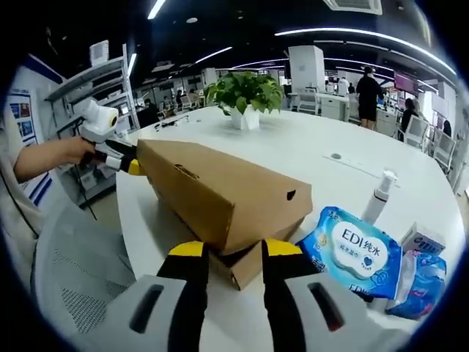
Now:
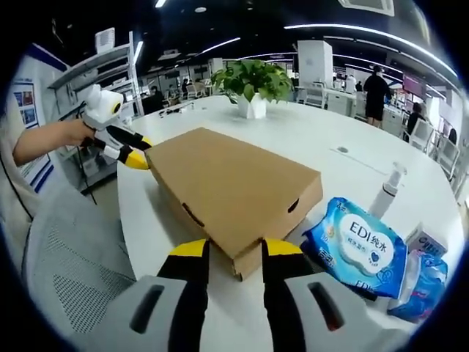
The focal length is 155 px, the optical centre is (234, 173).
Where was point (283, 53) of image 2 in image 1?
[275, 60]
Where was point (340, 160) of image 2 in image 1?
[333, 167]
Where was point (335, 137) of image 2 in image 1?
[329, 144]
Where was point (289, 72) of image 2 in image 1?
[282, 79]
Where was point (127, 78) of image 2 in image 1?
[121, 91]
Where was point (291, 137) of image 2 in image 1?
[284, 147]
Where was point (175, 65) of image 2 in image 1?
[169, 77]
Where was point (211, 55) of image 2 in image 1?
[204, 65]
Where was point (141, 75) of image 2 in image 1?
[135, 88]
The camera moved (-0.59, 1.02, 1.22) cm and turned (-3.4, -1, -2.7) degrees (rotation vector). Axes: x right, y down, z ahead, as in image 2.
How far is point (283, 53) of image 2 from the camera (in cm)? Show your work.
In image 1: (275, 60)
Lens distortion: too large to triangulate
Depth: about 428.6 cm
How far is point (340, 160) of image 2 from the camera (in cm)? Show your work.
In image 1: (333, 167)
Lens distortion: too large to triangulate
Depth: about 35.6 cm
